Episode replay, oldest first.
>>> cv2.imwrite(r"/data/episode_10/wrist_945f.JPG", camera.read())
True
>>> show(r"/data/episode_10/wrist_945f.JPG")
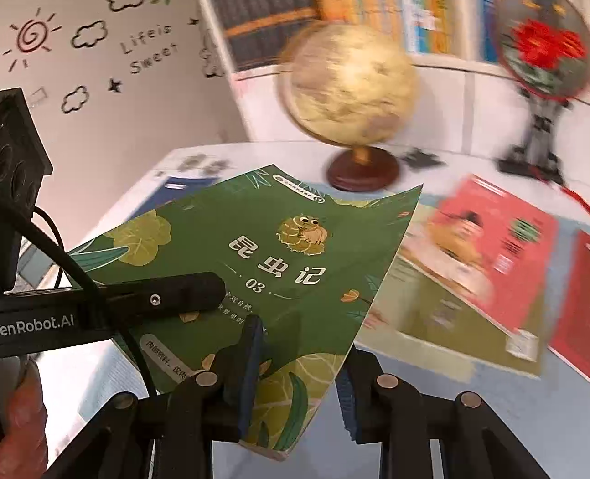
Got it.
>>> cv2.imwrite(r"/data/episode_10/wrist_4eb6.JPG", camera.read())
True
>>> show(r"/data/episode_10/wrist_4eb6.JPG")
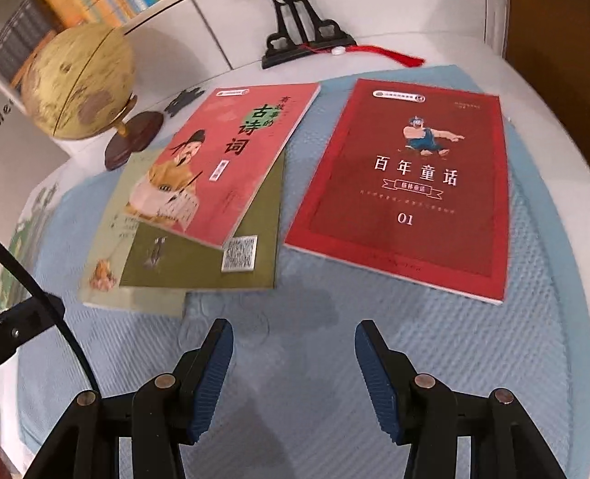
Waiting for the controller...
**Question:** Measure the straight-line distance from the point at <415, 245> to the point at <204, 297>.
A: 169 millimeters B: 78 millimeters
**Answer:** A: 169 millimeters

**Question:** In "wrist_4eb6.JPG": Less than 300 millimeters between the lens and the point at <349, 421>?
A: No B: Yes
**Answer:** B: Yes

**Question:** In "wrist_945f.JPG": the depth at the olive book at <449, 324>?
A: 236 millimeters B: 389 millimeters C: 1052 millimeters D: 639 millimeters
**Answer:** A: 236 millimeters

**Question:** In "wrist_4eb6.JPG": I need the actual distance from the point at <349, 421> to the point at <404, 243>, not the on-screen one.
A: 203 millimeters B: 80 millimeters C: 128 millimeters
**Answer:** C: 128 millimeters

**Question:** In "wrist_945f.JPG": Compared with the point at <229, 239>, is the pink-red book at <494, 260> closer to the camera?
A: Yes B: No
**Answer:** B: No

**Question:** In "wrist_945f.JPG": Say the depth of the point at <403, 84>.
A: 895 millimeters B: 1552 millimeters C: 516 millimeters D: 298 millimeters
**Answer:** D: 298 millimeters

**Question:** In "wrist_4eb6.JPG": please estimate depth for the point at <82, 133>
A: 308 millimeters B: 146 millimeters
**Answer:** A: 308 millimeters

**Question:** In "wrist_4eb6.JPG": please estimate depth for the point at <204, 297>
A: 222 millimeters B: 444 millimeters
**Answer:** A: 222 millimeters

